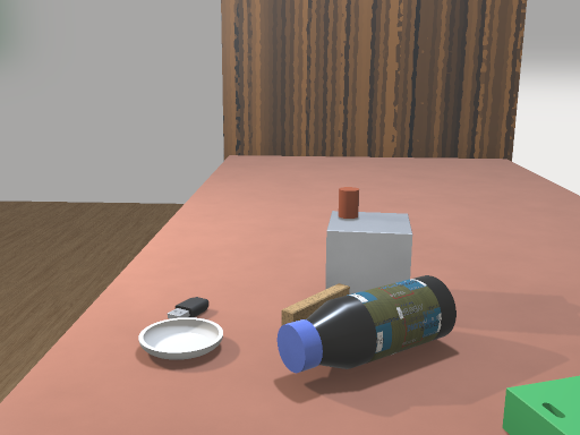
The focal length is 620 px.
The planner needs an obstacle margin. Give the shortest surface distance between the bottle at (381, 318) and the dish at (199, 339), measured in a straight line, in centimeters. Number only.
4.8
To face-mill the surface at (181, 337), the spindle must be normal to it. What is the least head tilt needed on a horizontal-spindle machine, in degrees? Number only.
88
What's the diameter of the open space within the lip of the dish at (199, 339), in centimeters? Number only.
5.1
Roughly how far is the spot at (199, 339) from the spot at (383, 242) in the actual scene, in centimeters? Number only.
15.5
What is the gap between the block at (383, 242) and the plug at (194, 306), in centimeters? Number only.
9.2
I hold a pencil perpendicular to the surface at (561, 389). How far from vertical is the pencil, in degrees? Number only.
0
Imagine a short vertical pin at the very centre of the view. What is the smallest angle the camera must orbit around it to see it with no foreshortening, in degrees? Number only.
14
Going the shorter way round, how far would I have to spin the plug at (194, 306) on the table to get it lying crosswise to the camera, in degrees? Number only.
61
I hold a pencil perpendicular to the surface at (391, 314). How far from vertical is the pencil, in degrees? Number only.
53
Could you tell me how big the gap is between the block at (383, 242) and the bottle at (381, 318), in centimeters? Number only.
1.9
